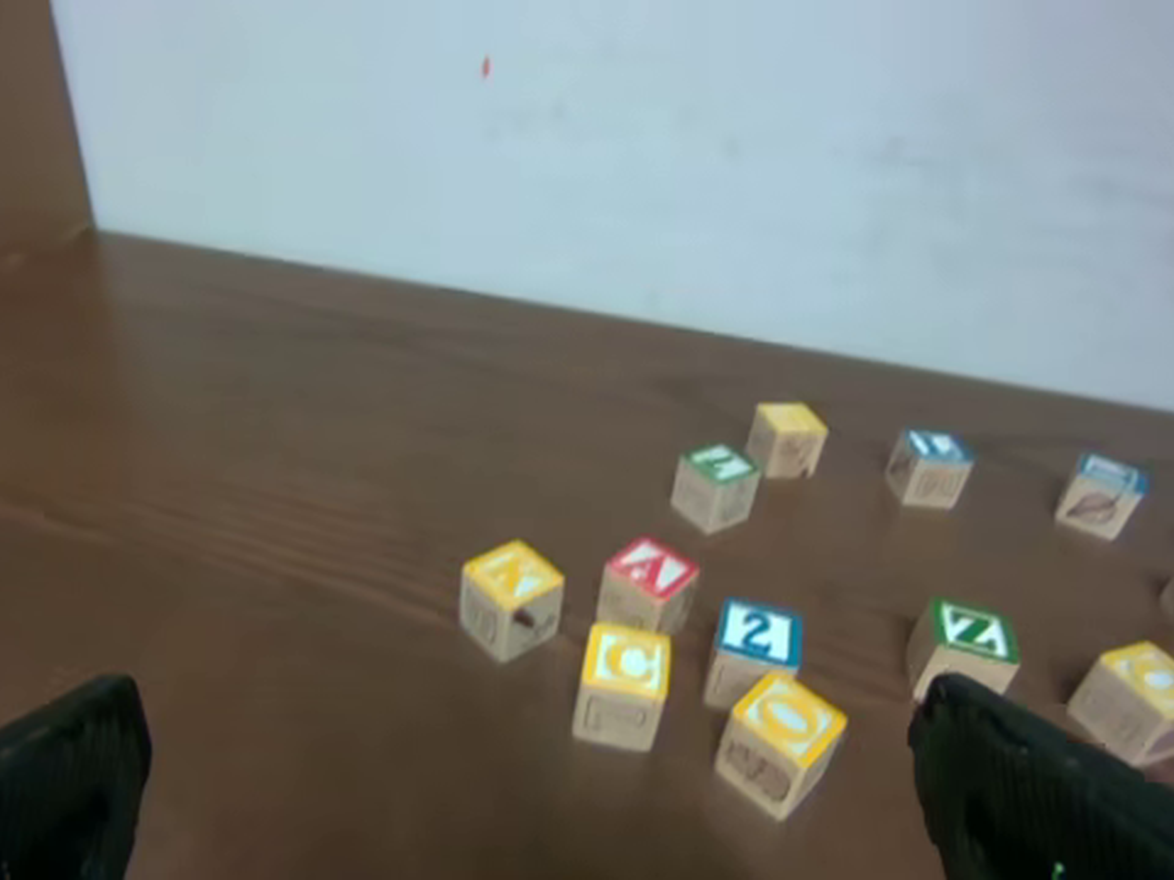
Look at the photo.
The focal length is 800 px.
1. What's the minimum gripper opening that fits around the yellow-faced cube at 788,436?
1.5 in
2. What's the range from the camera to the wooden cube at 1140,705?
11.3 in
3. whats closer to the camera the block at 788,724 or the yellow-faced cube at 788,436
The block
